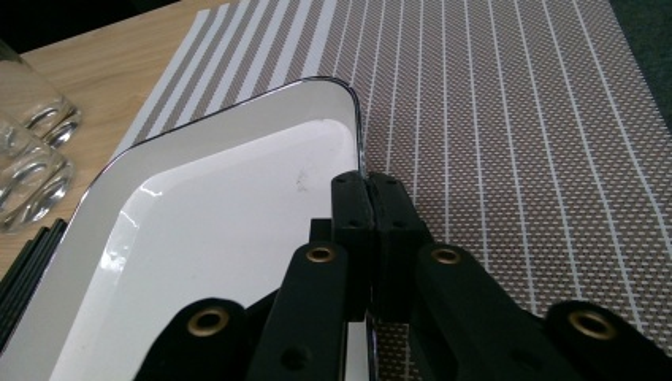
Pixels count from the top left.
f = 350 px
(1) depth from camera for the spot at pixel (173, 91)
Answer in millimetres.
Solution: About 266 millimetres
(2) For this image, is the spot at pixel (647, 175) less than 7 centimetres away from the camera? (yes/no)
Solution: No
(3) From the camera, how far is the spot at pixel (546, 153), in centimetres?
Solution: About 13.4 centimetres
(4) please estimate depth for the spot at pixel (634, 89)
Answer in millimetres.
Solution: About 137 millimetres
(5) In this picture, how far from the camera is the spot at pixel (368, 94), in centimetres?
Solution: About 18.8 centimetres
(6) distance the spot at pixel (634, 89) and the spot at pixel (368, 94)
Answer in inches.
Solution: About 4.5 inches
